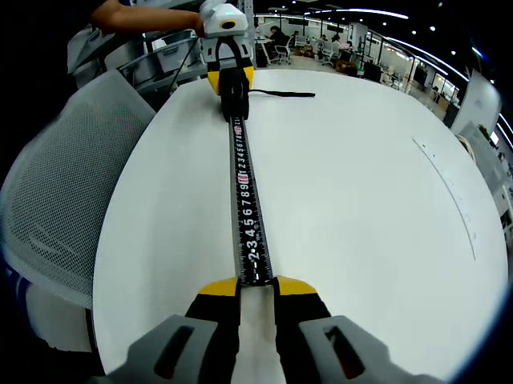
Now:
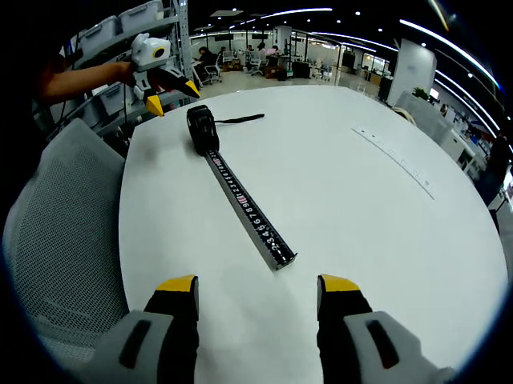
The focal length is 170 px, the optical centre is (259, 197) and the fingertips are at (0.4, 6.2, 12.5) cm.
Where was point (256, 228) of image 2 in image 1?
[241, 220]
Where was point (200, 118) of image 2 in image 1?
[231, 80]
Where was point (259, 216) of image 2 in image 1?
[253, 206]
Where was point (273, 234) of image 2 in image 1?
[260, 236]
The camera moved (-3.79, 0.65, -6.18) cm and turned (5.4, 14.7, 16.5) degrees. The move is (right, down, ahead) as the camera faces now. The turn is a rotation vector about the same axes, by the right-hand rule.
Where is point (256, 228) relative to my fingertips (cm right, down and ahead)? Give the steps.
Match in image 1: (241, 220)
Lens distortion: small
With the camera's turn undone = (241, 220) rotated by (-5.4, -14.7, -16.5) degrees = (205, 249)
Parallax in x = 205 − 256 = -51 px
Pixels from centre = 205 − 259 = -54 px
Depth = (focal length × move right − pixels from centre × move ahead) / parallax = (170 × (-3.79) − (-54) × (-6.18)) / (-51) = (-644.3 − 333.72) / (-51) = -978.02 / (-51) = 19.2 cm
Right of the camera = (x − centre x) × depth / focal length = (256 − 259) × 19.2 / 170 = -0.3 cm
Down from the camera = (y − centre y) × depth / focal length = (228 − 197) × 19.2 / 170 = 3.5 cm
From the fingertips = (right, down, depth) − fingertips = (-0.3, 3.5, 19.2) − (0.4, 6.2, 12.5) = (-0.7, -2.7, 6.7) cm
Between the fingers? no
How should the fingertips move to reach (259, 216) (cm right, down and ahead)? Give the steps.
Match in image 1: (253, 206)
Lens distortion: small
With the camera's turn undone = (253, 206) rotated by (-5.4, -14.7, -16.5) degrees = (214, 231)
Parallax in x = 214 − 259 = -45 px
Pixels from centre = 214 − 259 = -45 px
Depth = (focal length × move right − pixels from centre × move ahead) / parallax = (170 × (-3.79) − (-45) × (-6.18)) / (-45) = (-644.3 − 278.1) / (-45) = -922.4 / (-45) = 20.5 cm
Right of the camera = (x − centre x) × depth / focal length = (259 − 259) × 20.5 / 170 = 0.0 cm
Down from the camera = (y − centre y) × depth / focal length = (216 − 197) × 20.5 / 170 = 2.3 cm
From the fingertips = (right, down, depth) − fingertips = (0.0, 2.3, 20.5) − (0.4, 6.2, 12.5) = (-0.4, -3.9, 8.0) cm
Between the fingers? no
